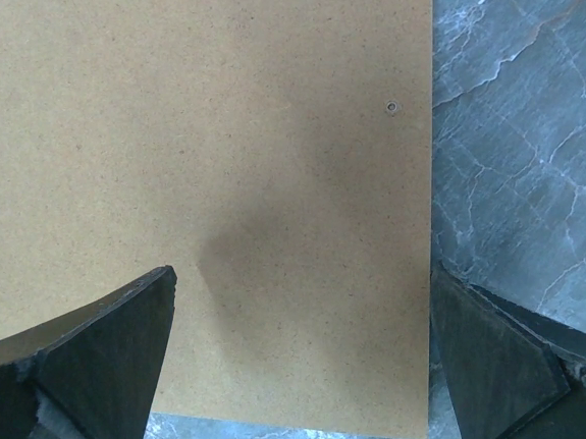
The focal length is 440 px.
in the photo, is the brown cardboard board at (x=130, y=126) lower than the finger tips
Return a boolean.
false
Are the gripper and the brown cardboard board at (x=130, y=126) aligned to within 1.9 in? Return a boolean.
false
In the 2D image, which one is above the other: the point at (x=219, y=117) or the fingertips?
the point at (x=219, y=117)
